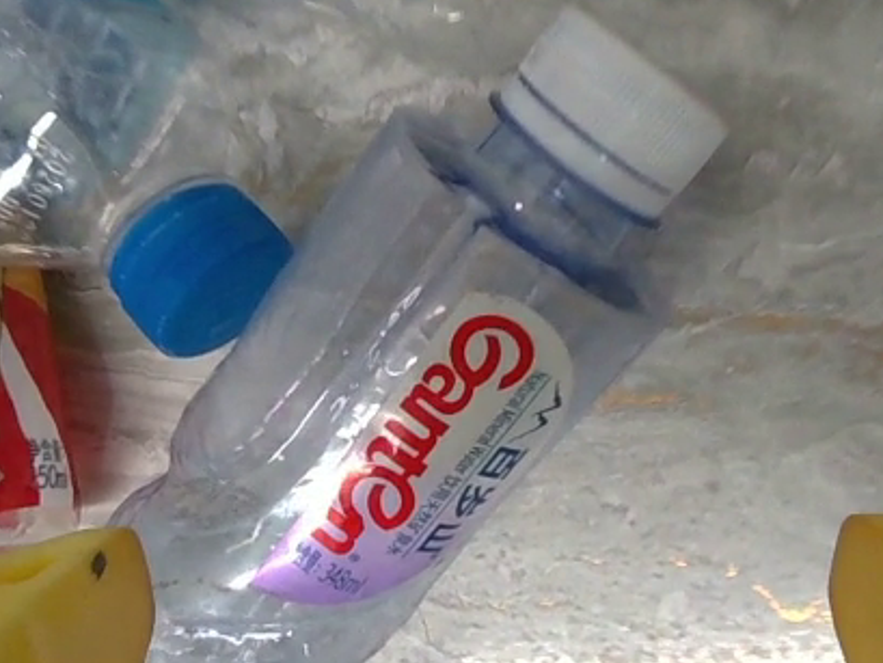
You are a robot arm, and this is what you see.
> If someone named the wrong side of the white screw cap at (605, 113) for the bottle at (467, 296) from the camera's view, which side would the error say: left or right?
Right
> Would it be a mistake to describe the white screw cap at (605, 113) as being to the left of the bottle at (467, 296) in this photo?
Yes
